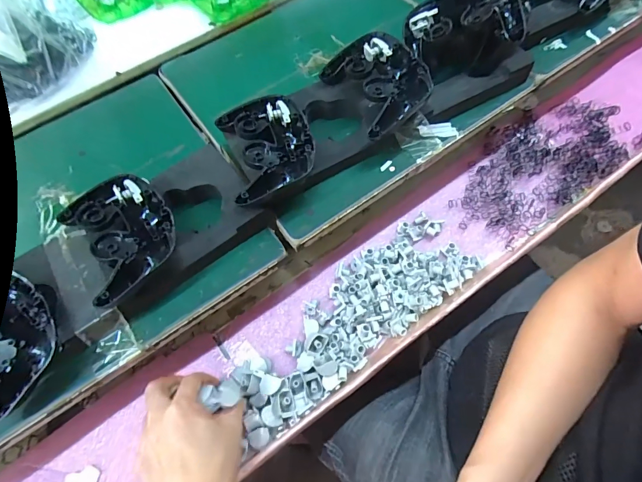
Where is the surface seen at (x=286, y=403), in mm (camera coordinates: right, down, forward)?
(-39, 180, 406)

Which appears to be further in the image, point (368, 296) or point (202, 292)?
point (368, 296)

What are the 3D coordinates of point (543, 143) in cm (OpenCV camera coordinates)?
(33.5, -14.6, 55.2)

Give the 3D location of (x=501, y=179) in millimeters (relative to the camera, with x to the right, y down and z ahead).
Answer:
(263, -89, 535)

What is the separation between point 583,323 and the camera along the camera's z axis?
1.068ft

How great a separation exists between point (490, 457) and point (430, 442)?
0.149m

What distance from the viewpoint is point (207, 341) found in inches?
18.71

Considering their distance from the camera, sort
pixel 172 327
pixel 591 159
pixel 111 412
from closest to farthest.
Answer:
pixel 172 327, pixel 111 412, pixel 591 159

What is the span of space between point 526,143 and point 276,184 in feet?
1.298

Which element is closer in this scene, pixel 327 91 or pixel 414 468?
pixel 414 468

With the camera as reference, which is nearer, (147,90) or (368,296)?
(368,296)

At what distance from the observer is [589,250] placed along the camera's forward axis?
3.941ft

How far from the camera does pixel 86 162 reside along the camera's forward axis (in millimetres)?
511

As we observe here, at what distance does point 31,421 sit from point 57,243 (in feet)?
0.590

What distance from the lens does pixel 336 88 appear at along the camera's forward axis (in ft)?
1.569

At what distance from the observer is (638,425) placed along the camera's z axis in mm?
276

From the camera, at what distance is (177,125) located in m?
0.518

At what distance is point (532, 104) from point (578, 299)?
1.287 feet

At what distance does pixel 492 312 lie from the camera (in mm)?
502

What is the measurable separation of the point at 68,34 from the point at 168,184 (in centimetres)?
38.8

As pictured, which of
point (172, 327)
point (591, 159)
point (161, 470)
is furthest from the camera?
point (591, 159)

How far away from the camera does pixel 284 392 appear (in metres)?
0.416

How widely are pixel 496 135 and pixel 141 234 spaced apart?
0.512 metres
